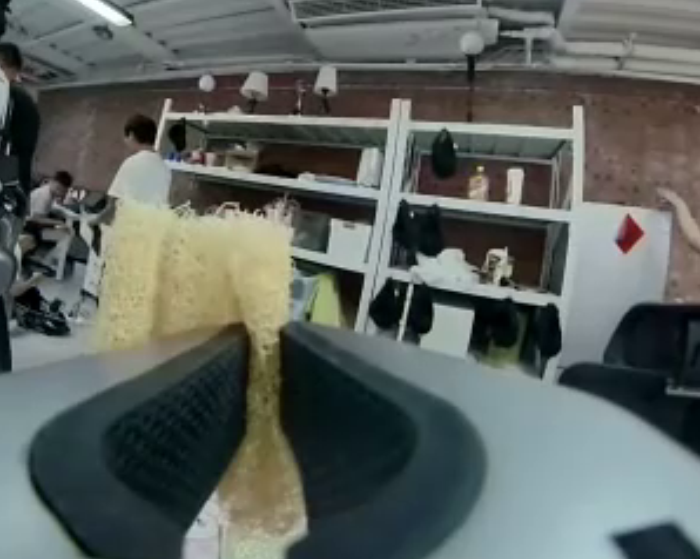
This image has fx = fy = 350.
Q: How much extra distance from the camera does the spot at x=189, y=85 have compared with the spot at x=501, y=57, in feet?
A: about 3 feet
